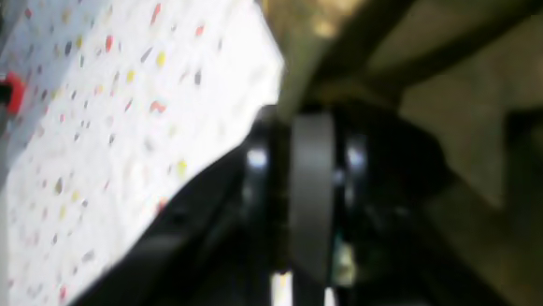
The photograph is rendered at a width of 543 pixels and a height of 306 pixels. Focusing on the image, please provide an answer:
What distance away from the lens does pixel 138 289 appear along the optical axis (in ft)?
0.23

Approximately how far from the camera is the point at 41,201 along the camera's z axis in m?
0.41

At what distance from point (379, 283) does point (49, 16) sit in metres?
0.45

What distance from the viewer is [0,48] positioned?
1.884 feet

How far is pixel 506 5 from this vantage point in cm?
12.0

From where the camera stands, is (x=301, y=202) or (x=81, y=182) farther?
(x=81, y=182)

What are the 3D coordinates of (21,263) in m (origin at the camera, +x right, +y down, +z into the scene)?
(-0.204, 0.091, 0.422)

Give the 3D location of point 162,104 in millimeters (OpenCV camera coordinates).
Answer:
(-58, -26, 277)

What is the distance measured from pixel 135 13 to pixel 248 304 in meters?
0.26

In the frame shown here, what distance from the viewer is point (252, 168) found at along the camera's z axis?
93 millimetres

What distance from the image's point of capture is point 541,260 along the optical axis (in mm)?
111

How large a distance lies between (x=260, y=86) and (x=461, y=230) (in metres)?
0.11

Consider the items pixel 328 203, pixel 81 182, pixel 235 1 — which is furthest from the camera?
pixel 81 182

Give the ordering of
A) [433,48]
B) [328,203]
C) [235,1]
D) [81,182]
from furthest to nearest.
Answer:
[81,182]
[235,1]
[433,48]
[328,203]

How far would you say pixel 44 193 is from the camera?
0.41 m

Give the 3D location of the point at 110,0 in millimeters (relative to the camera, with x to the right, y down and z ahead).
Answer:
(-110, -104, 361)

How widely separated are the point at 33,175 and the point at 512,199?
0.41m

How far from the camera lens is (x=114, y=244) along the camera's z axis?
29.5 cm

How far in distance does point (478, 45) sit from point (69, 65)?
1.170 feet

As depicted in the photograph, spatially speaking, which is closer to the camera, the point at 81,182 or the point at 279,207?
the point at 279,207

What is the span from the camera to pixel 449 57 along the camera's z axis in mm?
125

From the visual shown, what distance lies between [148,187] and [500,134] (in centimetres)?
19.9

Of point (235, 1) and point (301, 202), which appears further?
point (235, 1)
